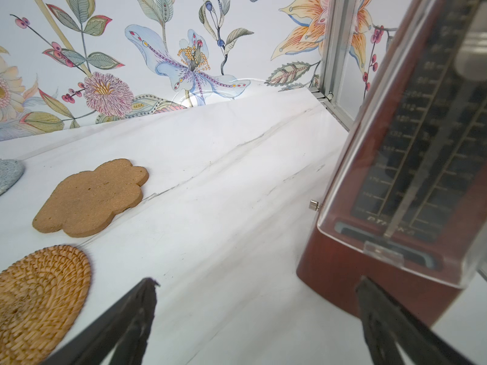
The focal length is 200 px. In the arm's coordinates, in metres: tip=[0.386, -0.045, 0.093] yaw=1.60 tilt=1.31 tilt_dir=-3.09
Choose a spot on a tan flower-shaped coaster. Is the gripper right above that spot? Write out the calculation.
Tan flower-shaped coaster: pixel (96, 194)
Going straight down, the gripper lands at: (264, 338)
Offset right in the picture: about -0.205 m
Offset up in the picture: about 0.135 m
Picture right, in the arm's axes = (cos(yaw), sin(yaw)) = (cos(1.60), sin(1.60)) = (-0.029, 1.000)
Picture up, in the arm's axes = (-sin(yaw), cos(yaw)) = (-1.000, -0.029)
Move = offset right * picture right + offset up * picture up = -0.205 * (-0.029, 1.000) + 0.135 * (-1.000, -0.029) = (-0.129, -0.209) m
Goal = tip + move = (0.386, -0.045) + (-0.129, -0.209) = (0.257, -0.254) m
Distance to move = sqrt((-0.129)^2 + (-0.209)^2) = 0.246 m
Lined up (within 0.02 m)? 0.246 >= 0.02, so no
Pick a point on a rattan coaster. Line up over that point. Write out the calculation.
Rattan coaster: pixel (25, 309)
Going straight down, the gripper lands at: (264, 338)
Offset right in the picture: about -0.201 m
Offset up in the picture: about 0.018 m
Picture right, in the arm's axes = (cos(yaw), sin(yaw)) = (cos(1.60), sin(1.60)) = (-0.029, 1.000)
Picture up, in the arm's axes = (-sin(yaw), cos(yaw)) = (-1.000, -0.029)
Move = offset right * picture right + offset up * picture up = -0.201 * (-0.029, 1.000) + 0.018 * (-1.000, -0.029) = (-0.012, -0.202) m
Goal = tip + move = (0.386, -0.045) + (-0.012, -0.202) = (0.374, -0.247) m
Distance to move = sqrt((-0.012)^2 + (-0.202)^2) = 0.202 m
Lined up already (within 0.02 m)? 0.202 >= 0.02, so no
